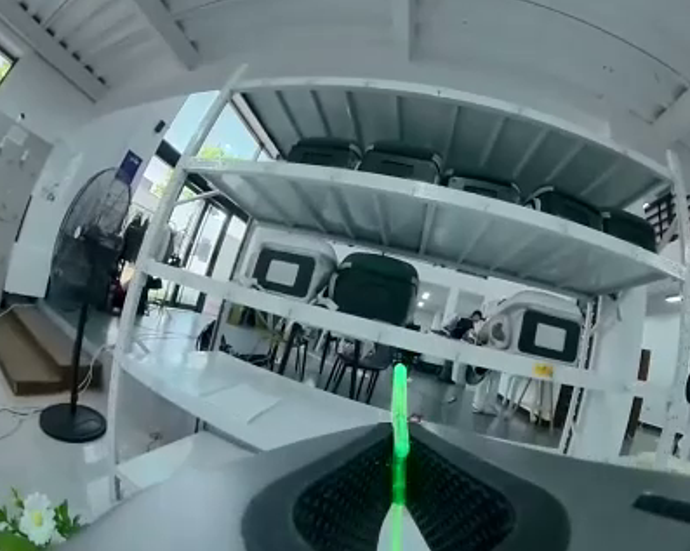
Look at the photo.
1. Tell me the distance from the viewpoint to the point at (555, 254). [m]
The camera sees the point at (555, 254) at a depth of 0.789 m.
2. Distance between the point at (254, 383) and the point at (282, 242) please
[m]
distance from the point at (254, 383) to the point at (282, 242) is roughly 0.609 m
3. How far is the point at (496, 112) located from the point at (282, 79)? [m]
Between the point at (496, 112) and the point at (282, 79), the distance is 0.866 m.
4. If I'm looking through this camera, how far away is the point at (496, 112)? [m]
Measured from the camera, the point at (496, 112) is 0.757 m away.
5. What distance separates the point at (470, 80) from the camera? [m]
The depth of the point at (470, 80) is 1.402 m.
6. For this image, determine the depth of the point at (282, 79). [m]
The camera sees the point at (282, 79) at a depth of 0.990 m.
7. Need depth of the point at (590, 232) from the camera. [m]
Seen from the camera, the point at (590, 232) lies at a depth of 0.577 m.
